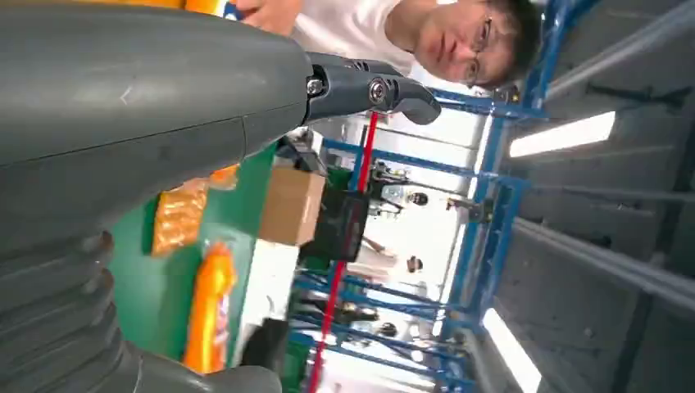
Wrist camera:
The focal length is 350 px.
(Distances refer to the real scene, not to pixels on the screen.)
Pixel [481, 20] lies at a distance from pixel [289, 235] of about 69.9 cm.
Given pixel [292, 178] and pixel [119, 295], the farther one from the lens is pixel [292, 178].
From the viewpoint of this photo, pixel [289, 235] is 99.1 cm away.
